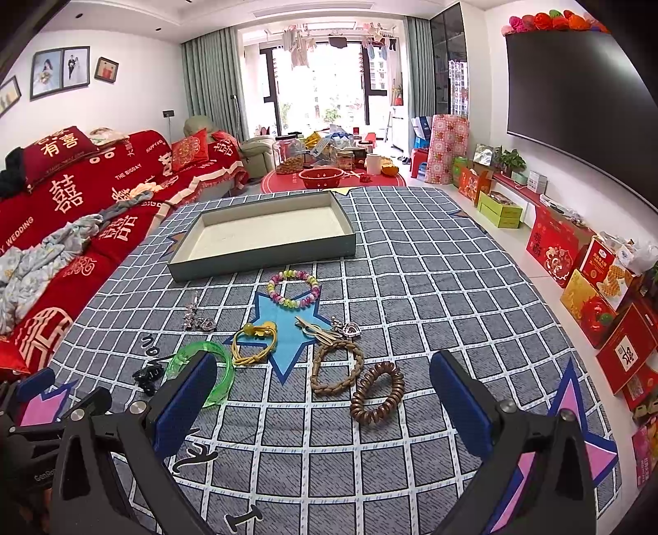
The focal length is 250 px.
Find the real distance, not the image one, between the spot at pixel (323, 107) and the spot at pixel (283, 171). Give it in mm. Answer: 3760 millimeters.
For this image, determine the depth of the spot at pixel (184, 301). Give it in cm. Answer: 31.7 centimeters.
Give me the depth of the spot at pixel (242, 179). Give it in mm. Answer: 2348 millimeters.
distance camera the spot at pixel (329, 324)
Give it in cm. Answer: 27.2 centimeters.
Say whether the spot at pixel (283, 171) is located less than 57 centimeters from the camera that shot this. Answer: Nope.
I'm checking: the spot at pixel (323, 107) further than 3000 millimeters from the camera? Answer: Yep.
